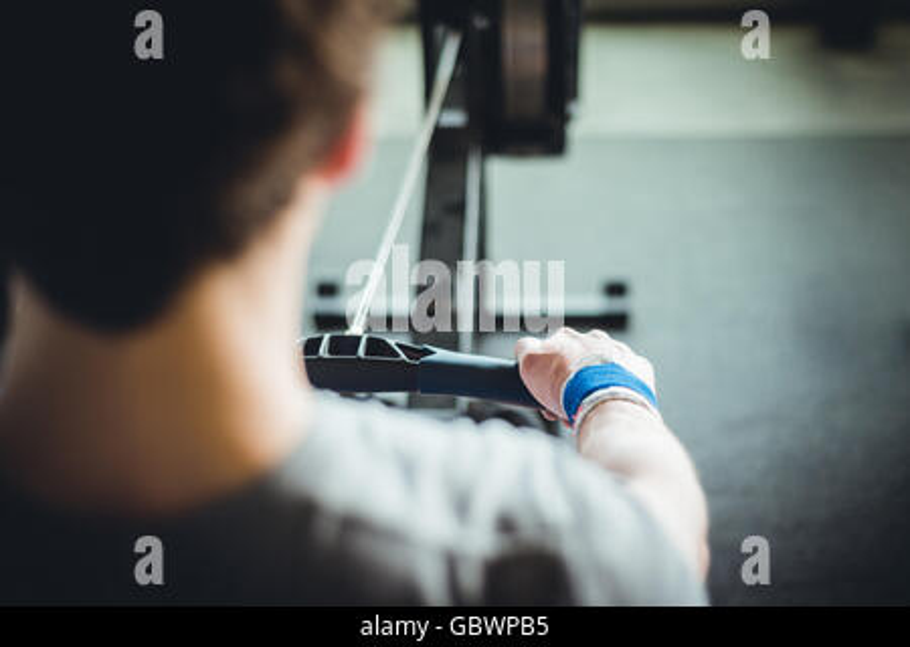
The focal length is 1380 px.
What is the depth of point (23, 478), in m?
0.77
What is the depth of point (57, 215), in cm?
75.5
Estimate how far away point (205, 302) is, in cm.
77.0
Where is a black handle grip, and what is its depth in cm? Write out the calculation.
Pixel: (474, 379)
Edges: (419, 366), (536, 401)
Size in the image = sqrt((536 - 419)^2 + (401 - 366)^2) = 122 px
Actual size ≈ 10.8 cm
Depth = focal length * actual size / size in the image = 1380 * 10.8 / 122 = 122.2 cm
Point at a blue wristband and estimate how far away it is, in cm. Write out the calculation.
Pixel: (599, 383)
Edges: (563, 391), (644, 383)
Size in the image = sqrt((644 - 563)^2 + (391 - 383)^2) = 81 px
Actual size ≈ 6.4 cm
Depth = focal length * actual size / size in the image = 1380 * 6.4 / 81 = 109.0 cm
